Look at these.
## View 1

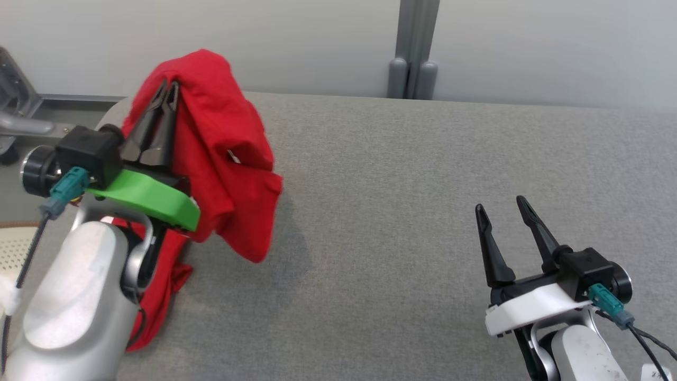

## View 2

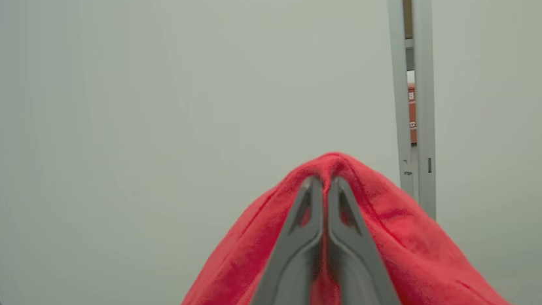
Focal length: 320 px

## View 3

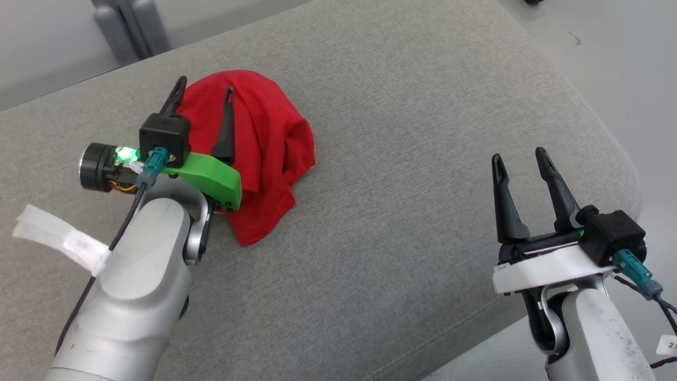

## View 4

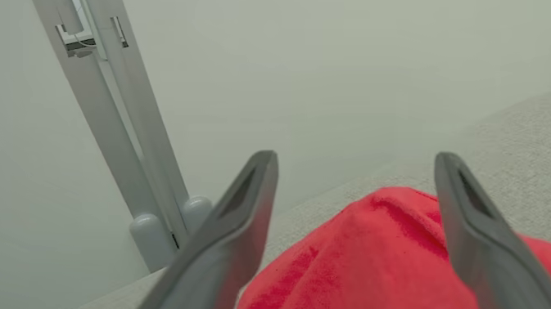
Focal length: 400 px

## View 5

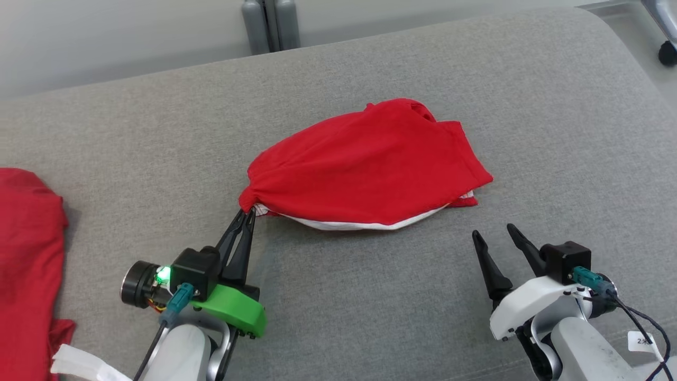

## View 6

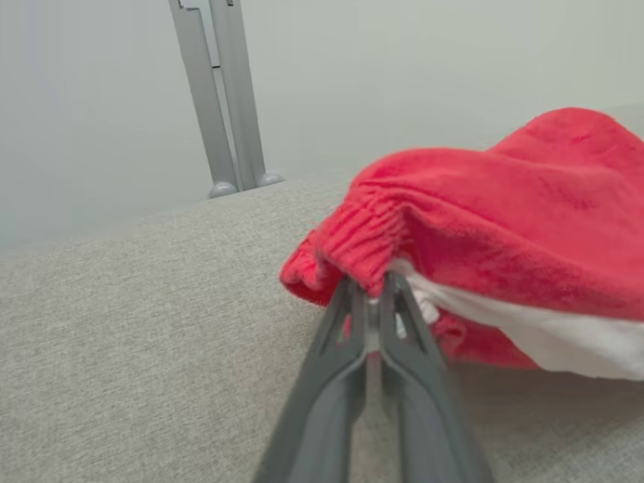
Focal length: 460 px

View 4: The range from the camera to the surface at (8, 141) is 490 mm.
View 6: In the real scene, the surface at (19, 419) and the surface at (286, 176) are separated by 546 mm, point to point.
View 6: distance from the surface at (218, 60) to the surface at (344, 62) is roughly 175 mm
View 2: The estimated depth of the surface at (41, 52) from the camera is 671 mm.
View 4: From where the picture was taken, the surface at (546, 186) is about 302 mm away.
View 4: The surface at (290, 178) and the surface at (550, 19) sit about 680 mm from each other.
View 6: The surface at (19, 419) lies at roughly 196 mm from the camera.
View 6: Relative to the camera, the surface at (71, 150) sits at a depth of 586 mm.
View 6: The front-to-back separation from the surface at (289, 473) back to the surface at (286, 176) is 648 mm.
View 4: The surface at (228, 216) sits 86 mm from the camera.
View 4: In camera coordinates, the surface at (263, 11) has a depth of 533 mm.
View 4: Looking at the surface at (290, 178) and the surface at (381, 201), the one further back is the surface at (290, 178).
